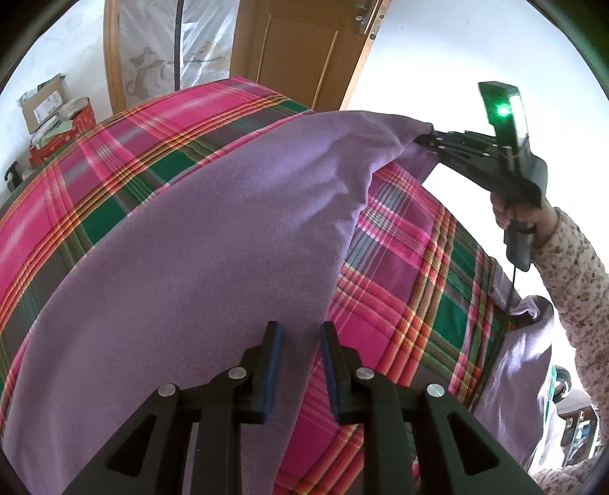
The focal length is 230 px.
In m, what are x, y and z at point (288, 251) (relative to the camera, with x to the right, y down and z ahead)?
(-0.008, -0.010, 0.152)

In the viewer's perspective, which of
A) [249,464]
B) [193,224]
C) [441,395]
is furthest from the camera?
[193,224]

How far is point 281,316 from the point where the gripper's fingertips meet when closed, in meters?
0.01

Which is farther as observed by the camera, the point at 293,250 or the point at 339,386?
the point at 293,250

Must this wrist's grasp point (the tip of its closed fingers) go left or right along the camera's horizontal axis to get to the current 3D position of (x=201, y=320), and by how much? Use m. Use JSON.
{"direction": "left", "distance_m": 0.056}

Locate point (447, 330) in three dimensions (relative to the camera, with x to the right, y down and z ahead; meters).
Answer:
(0.119, 0.052, 0.159)

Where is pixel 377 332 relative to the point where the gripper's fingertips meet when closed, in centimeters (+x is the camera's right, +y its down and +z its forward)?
(5.1, 0.9, 1.5)

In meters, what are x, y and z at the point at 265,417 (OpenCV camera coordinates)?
(-0.012, 0.050, 0.066)

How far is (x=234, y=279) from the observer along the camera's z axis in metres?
0.14

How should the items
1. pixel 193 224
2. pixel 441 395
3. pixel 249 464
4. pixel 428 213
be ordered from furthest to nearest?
pixel 428 213 > pixel 193 224 > pixel 249 464 > pixel 441 395

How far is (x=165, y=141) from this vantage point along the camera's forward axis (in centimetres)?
19.2

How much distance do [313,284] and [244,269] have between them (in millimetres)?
44

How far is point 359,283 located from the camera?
0.16 meters

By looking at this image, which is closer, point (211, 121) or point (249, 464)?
point (249, 464)

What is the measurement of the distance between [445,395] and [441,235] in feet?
0.63

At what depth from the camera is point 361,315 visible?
149 millimetres

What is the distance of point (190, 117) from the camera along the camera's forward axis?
0.723ft

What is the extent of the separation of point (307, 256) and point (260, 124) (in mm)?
186

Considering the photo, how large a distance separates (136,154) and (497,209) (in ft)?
1.32

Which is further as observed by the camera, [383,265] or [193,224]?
[383,265]

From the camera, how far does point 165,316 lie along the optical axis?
115 millimetres

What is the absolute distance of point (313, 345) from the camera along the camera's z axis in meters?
0.13

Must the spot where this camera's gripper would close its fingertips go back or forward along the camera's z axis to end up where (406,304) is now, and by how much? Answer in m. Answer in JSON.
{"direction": "forward", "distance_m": 0.030}

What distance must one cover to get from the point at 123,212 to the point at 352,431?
22.7cm

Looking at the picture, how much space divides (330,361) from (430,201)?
226 millimetres

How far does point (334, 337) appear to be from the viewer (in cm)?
10.5

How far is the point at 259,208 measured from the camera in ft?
0.53
